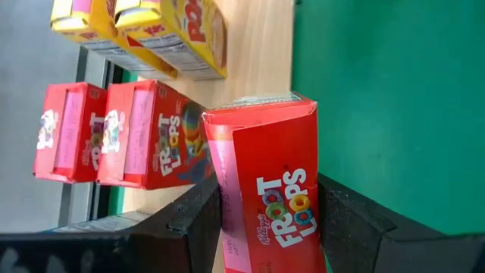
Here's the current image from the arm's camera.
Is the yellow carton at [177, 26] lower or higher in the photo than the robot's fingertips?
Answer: Higher
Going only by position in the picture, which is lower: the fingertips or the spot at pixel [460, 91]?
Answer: The fingertips
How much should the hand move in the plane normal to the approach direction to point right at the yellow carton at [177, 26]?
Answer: Left: 6.2 cm; up: 7.2 cm
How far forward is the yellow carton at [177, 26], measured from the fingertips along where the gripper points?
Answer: Approximately 11.0 cm
